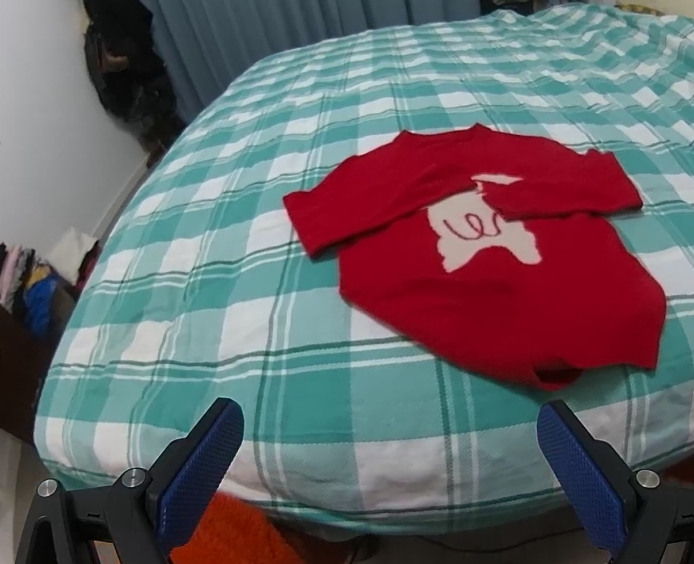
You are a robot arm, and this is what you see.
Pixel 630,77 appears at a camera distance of 23 inches.
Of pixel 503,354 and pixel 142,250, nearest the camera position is pixel 503,354.
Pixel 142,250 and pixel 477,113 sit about 27 inches from each other.
